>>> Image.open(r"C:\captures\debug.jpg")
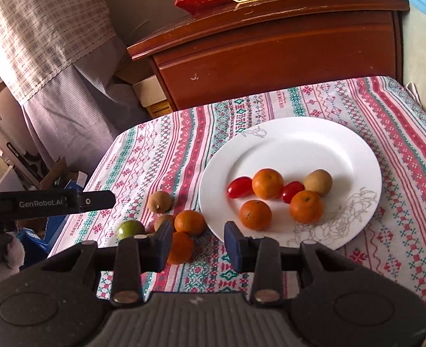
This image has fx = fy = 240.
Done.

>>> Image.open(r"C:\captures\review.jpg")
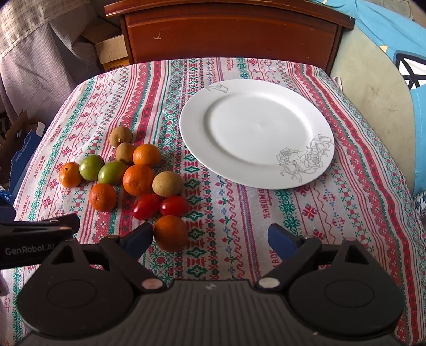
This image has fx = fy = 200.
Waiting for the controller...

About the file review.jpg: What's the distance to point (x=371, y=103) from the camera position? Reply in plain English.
The distance from the camera to point (x=371, y=103) comes out to 25.3 cm.
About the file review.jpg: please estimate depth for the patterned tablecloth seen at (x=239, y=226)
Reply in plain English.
The patterned tablecloth seen at (x=239, y=226) lies at roughly 18.1 cm from the camera.
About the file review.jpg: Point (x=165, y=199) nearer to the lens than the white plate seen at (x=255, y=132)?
Yes.
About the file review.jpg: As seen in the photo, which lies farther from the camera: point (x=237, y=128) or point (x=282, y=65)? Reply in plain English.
Depth comparison of point (x=237, y=128) and point (x=282, y=65): the farther is point (x=282, y=65).
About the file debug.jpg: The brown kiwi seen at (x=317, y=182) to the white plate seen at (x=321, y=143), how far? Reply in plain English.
The direct distance between the brown kiwi seen at (x=317, y=182) and the white plate seen at (x=321, y=143) works out to 8.5 cm.
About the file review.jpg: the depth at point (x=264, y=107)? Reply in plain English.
The image puts point (x=264, y=107) at a depth of 27.4 cm.
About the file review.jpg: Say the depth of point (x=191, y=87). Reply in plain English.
The camera is separated from point (x=191, y=87) by 30.3 cm.
